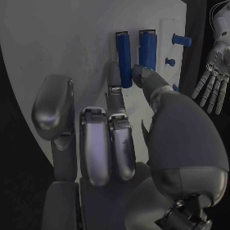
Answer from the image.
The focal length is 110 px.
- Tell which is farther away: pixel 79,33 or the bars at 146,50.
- the bars at 146,50
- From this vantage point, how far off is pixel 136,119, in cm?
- 21.9 centimeters
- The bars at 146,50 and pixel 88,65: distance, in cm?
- 8.2 centimeters
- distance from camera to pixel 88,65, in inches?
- 5.0 inches
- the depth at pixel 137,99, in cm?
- 20.6 centimeters
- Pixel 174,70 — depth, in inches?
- 10.9 inches
